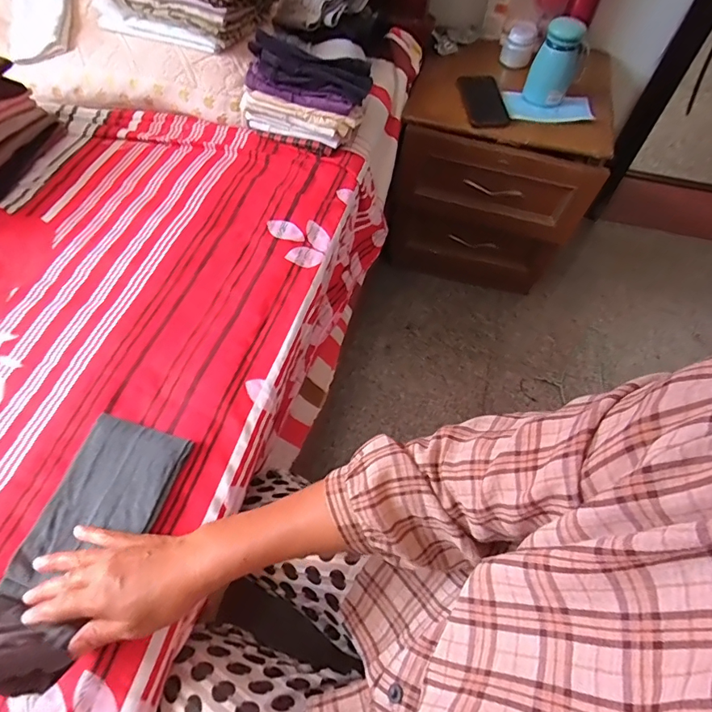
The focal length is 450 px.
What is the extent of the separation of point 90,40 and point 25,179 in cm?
30.3

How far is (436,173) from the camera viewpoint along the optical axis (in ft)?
3.110

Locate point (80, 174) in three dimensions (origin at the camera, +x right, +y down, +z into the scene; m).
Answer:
(-0.456, -0.300, 0.746)

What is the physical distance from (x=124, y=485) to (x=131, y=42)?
0.791m

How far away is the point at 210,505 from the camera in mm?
494

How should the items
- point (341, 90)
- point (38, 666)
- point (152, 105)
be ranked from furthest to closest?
point (152, 105) > point (341, 90) > point (38, 666)

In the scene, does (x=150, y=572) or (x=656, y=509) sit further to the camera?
(x=150, y=572)

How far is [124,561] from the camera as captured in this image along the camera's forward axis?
0.390 meters

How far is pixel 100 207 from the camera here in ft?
2.290

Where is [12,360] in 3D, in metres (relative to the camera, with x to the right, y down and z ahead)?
(-0.424, 0.005, 0.557)

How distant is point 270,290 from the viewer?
2.100 ft

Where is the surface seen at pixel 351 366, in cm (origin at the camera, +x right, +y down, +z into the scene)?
(-1.1, 2.5, 111.5)

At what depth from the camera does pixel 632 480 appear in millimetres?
223

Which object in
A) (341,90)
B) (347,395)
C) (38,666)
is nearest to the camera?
(38,666)

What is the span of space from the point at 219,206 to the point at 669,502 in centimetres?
66.8

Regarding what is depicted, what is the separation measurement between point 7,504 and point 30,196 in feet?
1.664

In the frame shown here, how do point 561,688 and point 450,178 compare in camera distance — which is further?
point 450,178

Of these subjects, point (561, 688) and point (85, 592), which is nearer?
point (561, 688)

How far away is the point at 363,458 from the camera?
40.5cm

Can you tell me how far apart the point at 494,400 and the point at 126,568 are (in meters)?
0.841

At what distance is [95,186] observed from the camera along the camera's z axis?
2.385ft

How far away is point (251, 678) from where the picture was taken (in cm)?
44.2

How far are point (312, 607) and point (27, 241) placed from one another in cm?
64.6
